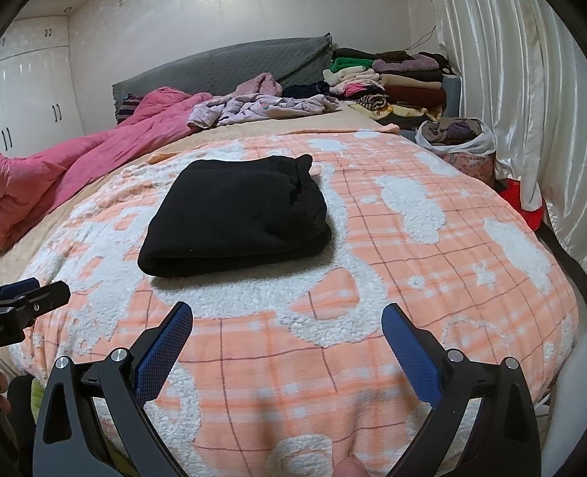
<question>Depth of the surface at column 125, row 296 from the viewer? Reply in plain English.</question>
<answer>That's 20.7 centimeters.</answer>
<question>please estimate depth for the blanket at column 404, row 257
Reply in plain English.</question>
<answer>The camera is 22.3 centimeters from the blanket at column 404, row 257.</answer>
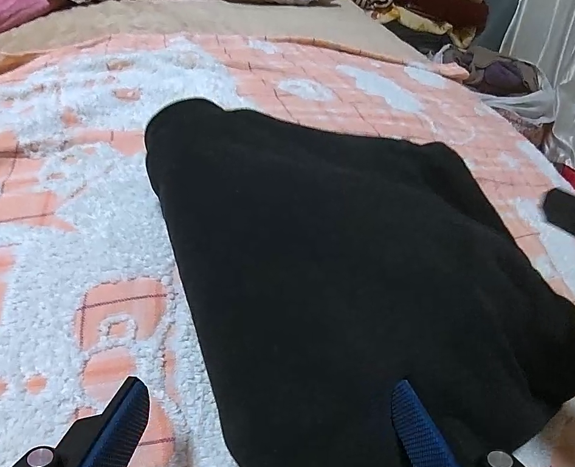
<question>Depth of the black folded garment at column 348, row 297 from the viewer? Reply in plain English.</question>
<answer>That's 14.0 centimeters.</answer>
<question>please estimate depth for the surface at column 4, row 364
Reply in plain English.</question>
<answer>The camera is 13.4 centimeters from the surface at column 4, row 364.</answer>
